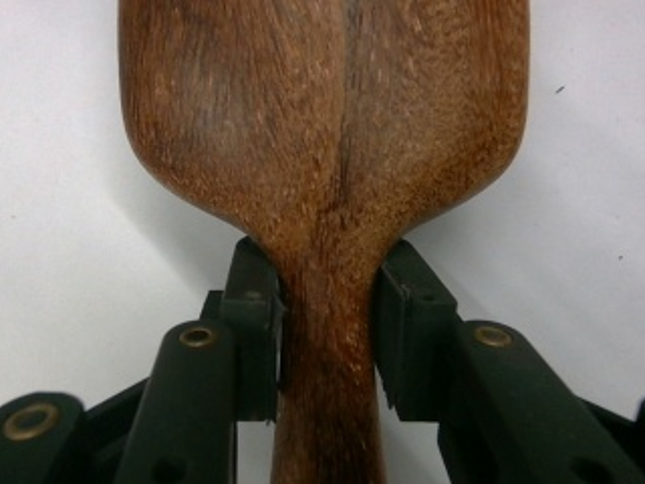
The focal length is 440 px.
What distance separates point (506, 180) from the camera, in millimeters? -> 119 mm from the camera.
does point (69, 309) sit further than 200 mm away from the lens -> nope
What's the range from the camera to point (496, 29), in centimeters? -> Looks like 7.1 cm.
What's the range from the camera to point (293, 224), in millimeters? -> Point (293, 224) sits about 74 mm away.
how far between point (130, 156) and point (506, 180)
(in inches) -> ~3.9 in
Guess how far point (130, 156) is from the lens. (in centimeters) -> 11.2 cm, roughly.
